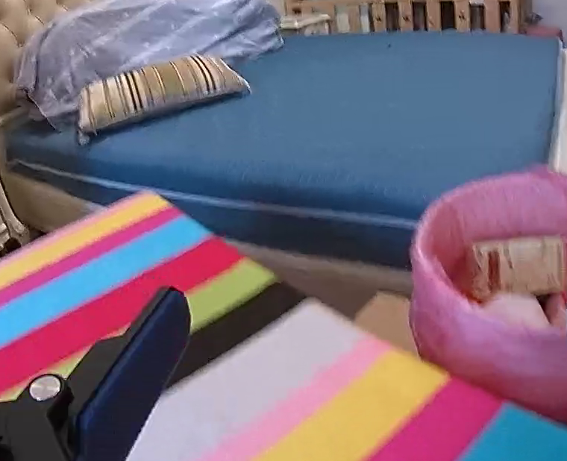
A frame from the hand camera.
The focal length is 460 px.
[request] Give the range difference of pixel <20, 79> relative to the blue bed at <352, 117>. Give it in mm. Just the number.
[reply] 385
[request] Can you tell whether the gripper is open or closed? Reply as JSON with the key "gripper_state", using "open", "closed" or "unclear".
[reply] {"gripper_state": "unclear"}
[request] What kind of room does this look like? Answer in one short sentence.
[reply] It looks like a bedroom.
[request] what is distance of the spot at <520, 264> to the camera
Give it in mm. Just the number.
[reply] 378
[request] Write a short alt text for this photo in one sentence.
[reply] A gripper's dark finger is in front of a multicoloured striped surface, with a pink-lined container and a blue mattress beyond it.
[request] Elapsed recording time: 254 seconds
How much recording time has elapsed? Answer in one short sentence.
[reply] The elapsed recording time is 254 seconds.
